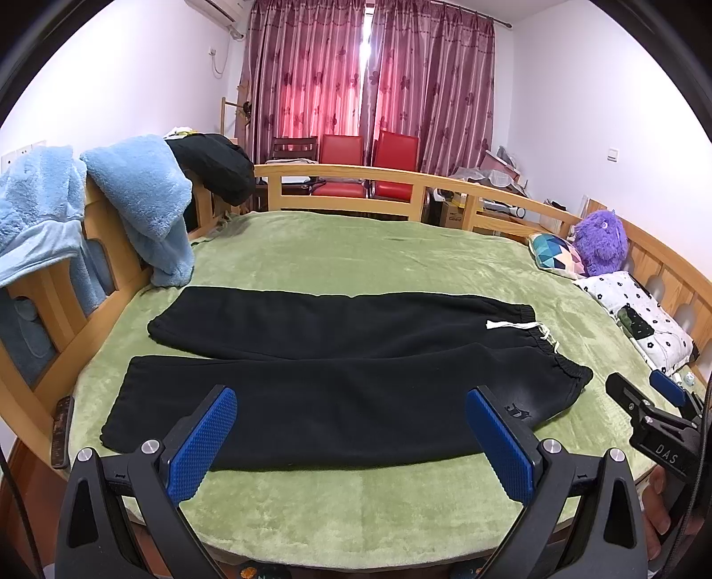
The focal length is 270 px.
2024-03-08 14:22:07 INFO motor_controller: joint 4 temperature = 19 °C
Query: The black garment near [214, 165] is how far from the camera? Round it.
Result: 73 cm
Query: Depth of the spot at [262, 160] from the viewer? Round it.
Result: 220 cm
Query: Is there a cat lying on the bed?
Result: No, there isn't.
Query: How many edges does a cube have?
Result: A cube has 12 edges.
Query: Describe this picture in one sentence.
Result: A pair of black pants lies spread out on a bed with a green cover and wooden rails, with gripper jaws with blue pads in the foreground and curtains at the back of the room.
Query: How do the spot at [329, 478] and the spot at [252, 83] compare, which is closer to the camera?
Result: the spot at [329, 478]
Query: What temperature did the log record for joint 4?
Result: The log recorded 19 °C for joint 4.
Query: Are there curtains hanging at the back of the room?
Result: Yes, there are.
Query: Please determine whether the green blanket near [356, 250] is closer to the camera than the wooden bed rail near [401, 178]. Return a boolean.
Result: true
